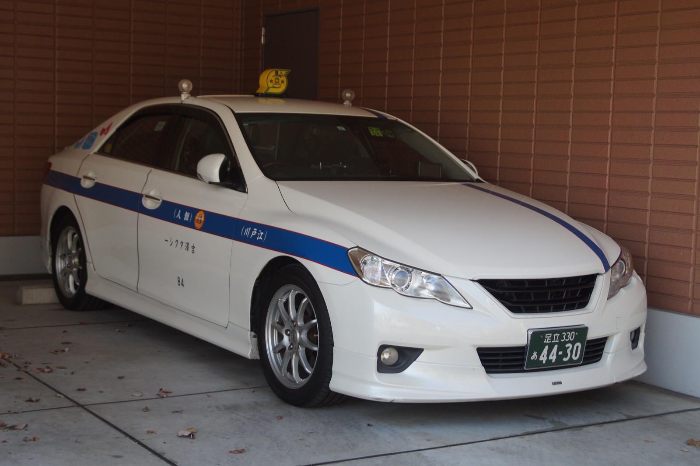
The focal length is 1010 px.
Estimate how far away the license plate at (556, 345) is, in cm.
425.1
